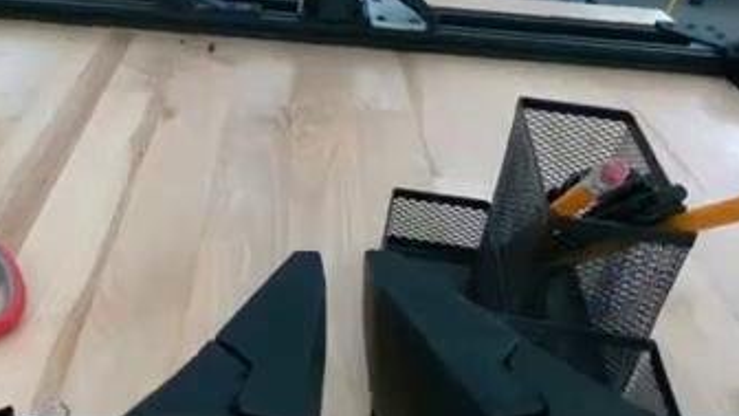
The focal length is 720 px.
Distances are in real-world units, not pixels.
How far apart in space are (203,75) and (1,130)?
0.162 metres

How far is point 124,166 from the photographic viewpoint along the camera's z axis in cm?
42.8

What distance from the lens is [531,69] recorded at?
639 millimetres

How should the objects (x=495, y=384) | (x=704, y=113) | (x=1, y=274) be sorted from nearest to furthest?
(x=495, y=384) → (x=1, y=274) → (x=704, y=113)

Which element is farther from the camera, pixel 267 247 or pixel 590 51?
pixel 590 51

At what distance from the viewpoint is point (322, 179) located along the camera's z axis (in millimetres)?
450

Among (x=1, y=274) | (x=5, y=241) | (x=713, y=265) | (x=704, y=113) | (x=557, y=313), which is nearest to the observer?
(x=557, y=313)

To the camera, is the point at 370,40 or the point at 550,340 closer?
the point at 550,340

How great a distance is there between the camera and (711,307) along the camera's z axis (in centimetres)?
40.4

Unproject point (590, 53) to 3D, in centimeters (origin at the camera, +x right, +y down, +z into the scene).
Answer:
(19.4, -13.9, 66.0)

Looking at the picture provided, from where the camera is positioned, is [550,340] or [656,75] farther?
[656,75]

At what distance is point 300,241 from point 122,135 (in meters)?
0.154

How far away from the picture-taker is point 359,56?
2.018ft

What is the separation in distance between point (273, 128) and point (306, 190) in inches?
3.09

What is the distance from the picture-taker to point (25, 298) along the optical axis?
12.59 inches

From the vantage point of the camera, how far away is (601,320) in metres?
0.288

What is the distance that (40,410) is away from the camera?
278 millimetres

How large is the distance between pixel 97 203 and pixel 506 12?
49.0 centimetres

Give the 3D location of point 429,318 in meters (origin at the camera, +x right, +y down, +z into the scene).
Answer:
(0.006, 0.012, 0.082)

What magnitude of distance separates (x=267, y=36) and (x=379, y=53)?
0.100 m

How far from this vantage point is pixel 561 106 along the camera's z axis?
33.9 centimetres

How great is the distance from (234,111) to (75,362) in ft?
0.808

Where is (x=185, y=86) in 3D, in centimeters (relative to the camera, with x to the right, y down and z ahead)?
(-14.0, -9.2, 52.6)
